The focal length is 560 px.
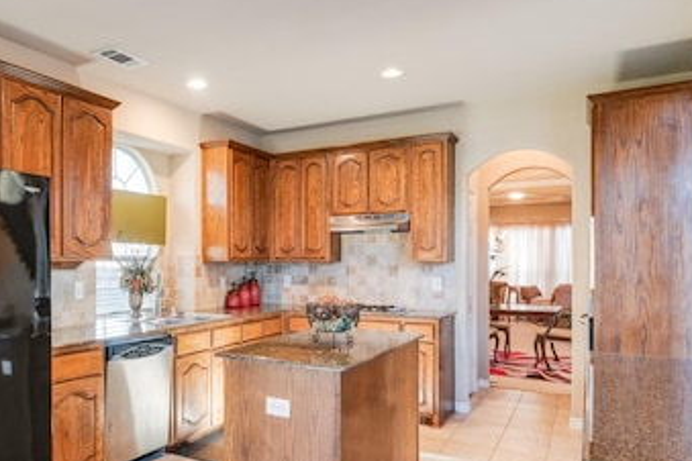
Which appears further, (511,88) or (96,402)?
(511,88)

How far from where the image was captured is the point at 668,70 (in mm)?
4658

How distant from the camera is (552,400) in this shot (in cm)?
575

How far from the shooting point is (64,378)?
275 centimetres

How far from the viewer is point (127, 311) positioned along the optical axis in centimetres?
433

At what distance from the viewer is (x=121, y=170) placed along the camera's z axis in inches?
175

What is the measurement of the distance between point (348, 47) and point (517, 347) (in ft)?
23.0

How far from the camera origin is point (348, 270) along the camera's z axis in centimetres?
563

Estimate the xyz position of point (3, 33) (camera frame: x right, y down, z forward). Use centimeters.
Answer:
(-206, -120, 307)

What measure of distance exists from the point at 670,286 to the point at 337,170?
8.78ft

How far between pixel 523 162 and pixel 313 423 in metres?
4.48

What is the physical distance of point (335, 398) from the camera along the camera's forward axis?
241 centimetres

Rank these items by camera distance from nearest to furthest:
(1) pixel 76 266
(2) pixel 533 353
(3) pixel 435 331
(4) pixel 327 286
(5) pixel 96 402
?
(5) pixel 96 402
(1) pixel 76 266
(3) pixel 435 331
(4) pixel 327 286
(2) pixel 533 353

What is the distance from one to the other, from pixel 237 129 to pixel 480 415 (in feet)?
11.5

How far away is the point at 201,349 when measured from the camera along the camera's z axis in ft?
13.1

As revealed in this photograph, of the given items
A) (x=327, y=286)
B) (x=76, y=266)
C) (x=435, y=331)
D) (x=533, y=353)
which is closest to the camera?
(x=76, y=266)

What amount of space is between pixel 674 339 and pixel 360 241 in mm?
2580

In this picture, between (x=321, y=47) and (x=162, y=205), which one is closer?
(x=321, y=47)

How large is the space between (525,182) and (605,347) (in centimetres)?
594

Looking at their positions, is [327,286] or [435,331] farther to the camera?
[327,286]

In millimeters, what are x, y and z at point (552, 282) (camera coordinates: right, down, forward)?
(3952, 1087, 12358)

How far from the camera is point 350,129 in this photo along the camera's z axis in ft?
18.8

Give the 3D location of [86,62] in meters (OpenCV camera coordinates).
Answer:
(-1.80, -1.17, 3.64)
